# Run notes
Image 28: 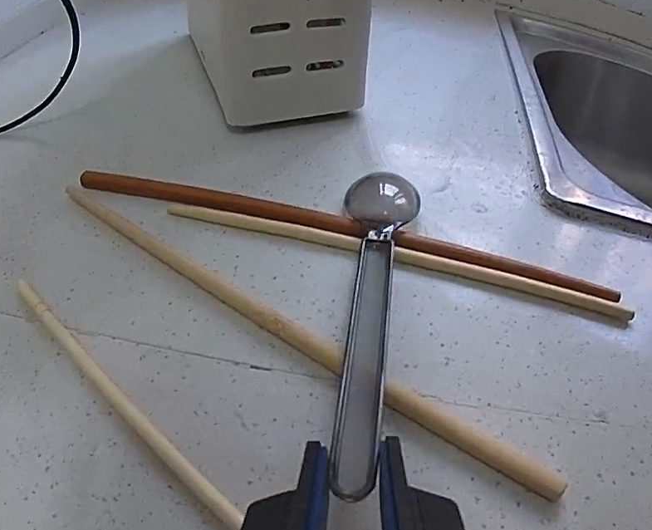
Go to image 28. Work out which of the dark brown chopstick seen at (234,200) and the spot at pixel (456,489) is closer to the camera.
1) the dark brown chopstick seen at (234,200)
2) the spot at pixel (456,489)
2)
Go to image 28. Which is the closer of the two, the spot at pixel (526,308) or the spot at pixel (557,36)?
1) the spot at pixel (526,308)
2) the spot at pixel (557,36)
1)
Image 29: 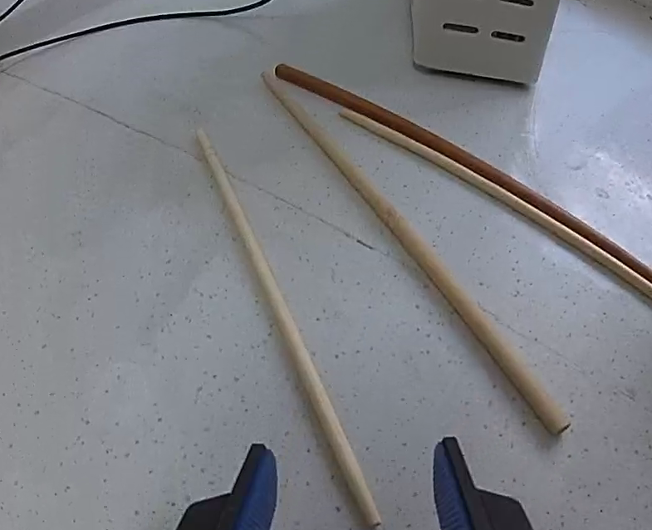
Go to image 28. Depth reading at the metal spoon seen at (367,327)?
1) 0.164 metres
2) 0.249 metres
1)
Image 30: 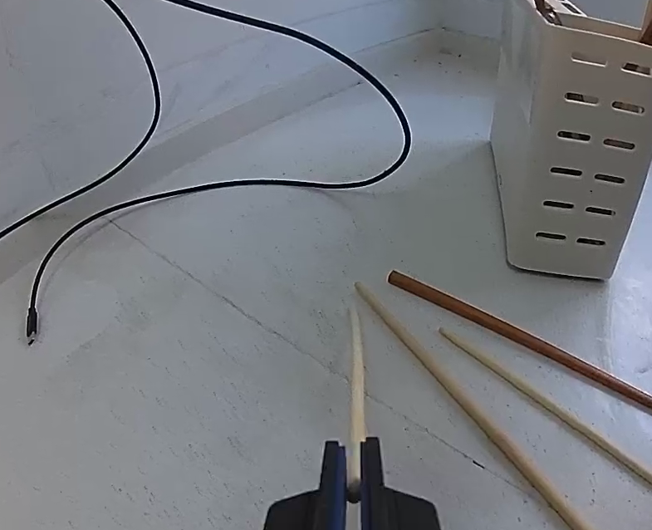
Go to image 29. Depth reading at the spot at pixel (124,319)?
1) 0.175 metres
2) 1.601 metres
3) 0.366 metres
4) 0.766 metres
1)
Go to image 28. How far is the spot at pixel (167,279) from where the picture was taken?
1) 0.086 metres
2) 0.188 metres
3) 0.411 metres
2)
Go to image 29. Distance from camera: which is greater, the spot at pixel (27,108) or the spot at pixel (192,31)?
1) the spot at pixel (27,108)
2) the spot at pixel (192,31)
2)
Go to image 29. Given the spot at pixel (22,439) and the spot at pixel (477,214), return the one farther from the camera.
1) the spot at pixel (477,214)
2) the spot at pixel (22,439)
1)
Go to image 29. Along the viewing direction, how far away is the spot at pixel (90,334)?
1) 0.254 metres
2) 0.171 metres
2)
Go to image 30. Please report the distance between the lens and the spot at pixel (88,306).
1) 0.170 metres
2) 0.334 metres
2)
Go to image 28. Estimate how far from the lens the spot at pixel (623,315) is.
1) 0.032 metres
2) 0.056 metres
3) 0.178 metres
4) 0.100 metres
3)
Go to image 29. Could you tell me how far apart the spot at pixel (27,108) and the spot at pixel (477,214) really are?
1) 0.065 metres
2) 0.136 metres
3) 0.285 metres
3)
